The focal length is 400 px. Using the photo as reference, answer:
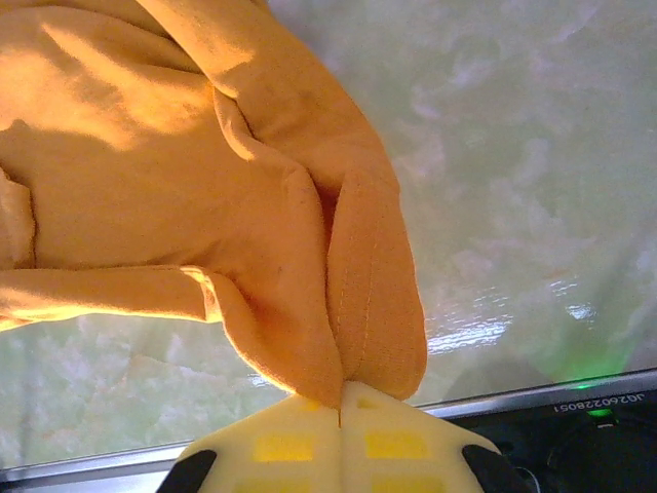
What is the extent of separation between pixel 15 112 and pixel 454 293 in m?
0.327

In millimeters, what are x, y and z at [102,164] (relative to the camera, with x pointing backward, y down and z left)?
(-277, -58, 160)

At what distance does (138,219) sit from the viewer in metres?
0.276

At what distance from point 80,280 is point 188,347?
8.4cm

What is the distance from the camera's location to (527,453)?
228mm

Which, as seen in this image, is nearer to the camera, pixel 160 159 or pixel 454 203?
pixel 454 203

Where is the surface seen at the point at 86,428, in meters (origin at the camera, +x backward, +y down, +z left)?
(-0.332, 0.152, 0.205)

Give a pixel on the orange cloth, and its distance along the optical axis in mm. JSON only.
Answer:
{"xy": [206, 205], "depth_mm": 259}

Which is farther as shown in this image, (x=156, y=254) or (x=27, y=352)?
(x=27, y=352)

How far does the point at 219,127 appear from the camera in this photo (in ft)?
0.806

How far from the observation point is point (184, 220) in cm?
26.5

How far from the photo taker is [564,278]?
0.212 metres

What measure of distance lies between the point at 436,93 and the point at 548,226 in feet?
0.304

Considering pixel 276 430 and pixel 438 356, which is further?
pixel 438 356

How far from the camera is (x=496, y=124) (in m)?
0.210

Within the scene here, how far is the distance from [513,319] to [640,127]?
11.4cm

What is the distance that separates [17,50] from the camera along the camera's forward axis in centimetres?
25.8

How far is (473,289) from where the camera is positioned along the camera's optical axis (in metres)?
0.226
